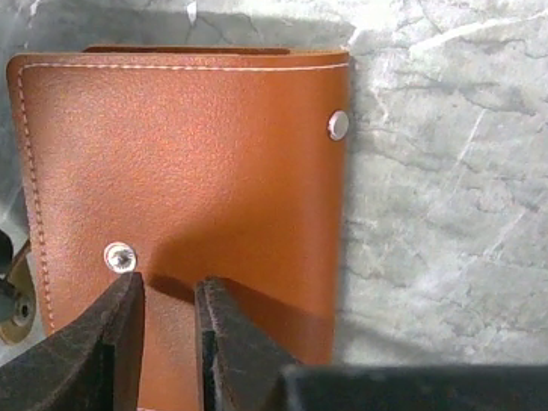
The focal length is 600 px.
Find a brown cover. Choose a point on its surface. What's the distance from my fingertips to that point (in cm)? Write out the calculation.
Where the fingertips would meet: at (180, 282), depth: about 14.9 cm
Brown cover: at (197, 157), depth: about 13.6 cm
Ahead = object depth - fingertip depth = 13.6 - 14.9 = -1.3 cm
Right of the fingertips: about 0.4 cm
Down from the fingertips: about -3.0 cm
Straight-line distance = sqrt(ahead^2 + right^2 + down^2) = sqrt((-1.3)^2 + 0.4^2 + (-3.0)^2) = 3.3 cm
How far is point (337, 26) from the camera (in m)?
0.134
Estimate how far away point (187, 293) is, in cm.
15.2
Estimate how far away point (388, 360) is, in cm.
15.4
